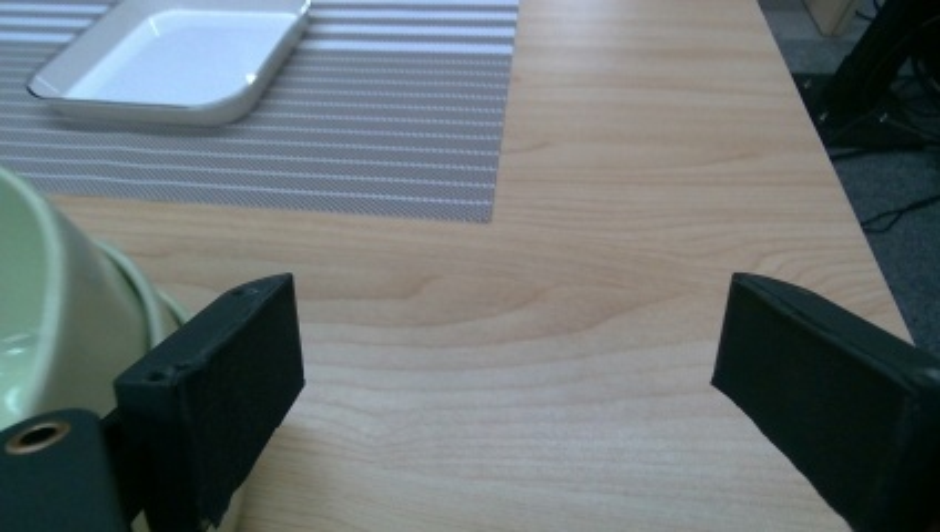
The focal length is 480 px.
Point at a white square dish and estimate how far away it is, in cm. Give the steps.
Pixel: (174, 60)
Opposite edges: (47, 63), (280, 63)
Size in pixels = 280 - 47 = 233 px
True size ~ 15.1 cm
Depth = focal length * true size / size in pixels = 480 * 15.1 / 233 = 31.1 cm
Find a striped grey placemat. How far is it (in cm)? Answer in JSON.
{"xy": [371, 134], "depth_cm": 28.5}
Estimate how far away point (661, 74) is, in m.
0.307
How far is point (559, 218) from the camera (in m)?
0.241
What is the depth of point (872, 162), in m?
1.199
